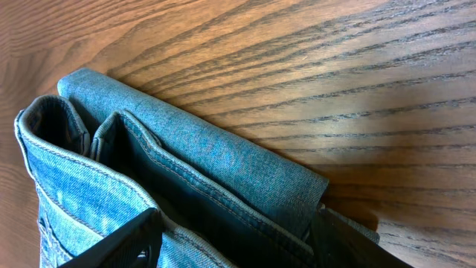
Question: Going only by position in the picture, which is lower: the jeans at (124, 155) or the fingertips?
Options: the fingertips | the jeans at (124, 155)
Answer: the fingertips

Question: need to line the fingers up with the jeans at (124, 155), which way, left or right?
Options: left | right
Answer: left

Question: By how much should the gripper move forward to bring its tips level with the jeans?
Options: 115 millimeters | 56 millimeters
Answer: 56 millimeters

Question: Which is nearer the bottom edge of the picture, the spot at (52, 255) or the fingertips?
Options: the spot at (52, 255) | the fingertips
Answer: the spot at (52, 255)

